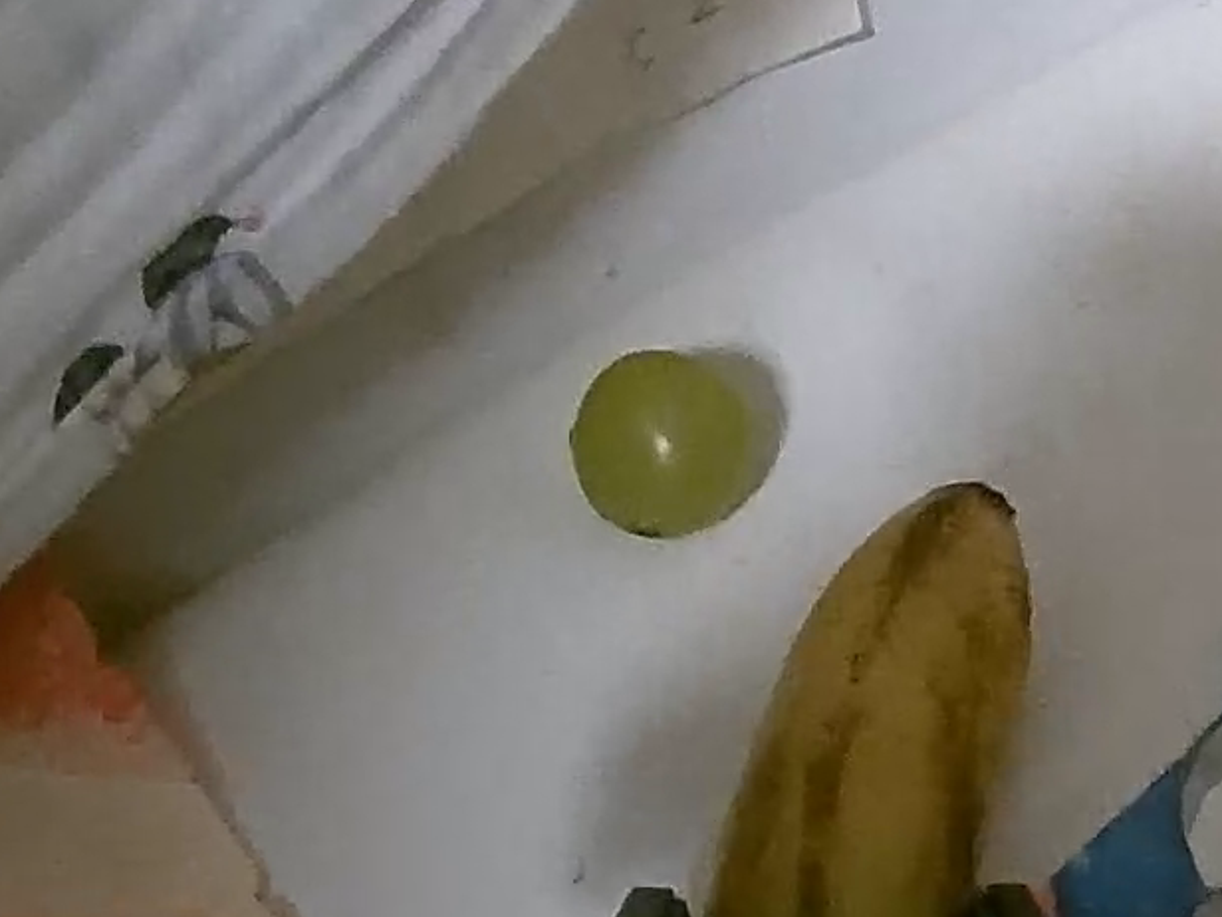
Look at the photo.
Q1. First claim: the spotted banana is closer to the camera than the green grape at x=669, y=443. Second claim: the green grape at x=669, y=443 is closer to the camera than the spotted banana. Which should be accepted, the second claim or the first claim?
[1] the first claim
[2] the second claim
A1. 1

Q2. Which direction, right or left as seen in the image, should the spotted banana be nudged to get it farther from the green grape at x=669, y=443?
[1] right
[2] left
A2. 1

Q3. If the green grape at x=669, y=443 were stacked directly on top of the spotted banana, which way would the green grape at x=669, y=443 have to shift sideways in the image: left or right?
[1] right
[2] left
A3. 1

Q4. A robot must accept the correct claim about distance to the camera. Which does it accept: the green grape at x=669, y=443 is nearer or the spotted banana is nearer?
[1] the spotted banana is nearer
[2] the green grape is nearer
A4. 1

